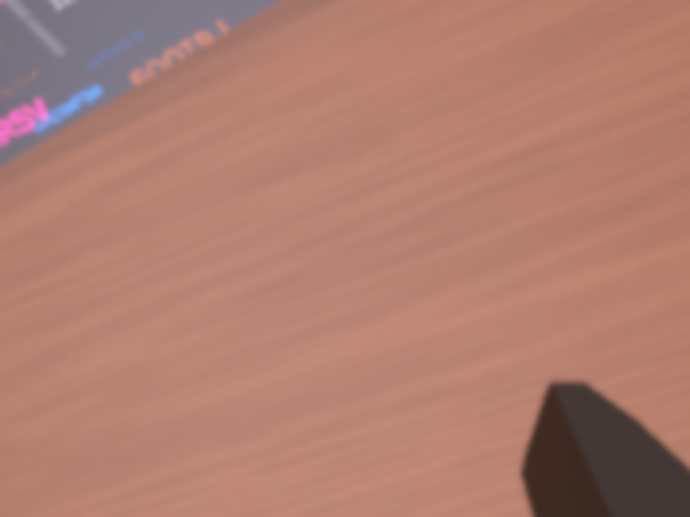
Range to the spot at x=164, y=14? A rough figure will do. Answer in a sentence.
The distance from the camera to the spot at x=164, y=14 comes out to 29 centimeters.
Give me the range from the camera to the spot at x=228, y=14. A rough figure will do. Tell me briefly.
The spot at x=228, y=14 is at a depth of 29 centimeters.
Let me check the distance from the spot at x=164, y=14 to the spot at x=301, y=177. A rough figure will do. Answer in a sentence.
Measured in 3D, the distance from the spot at x=164, y=14 to the spot at x=301, y=177 is 8 centimeters.
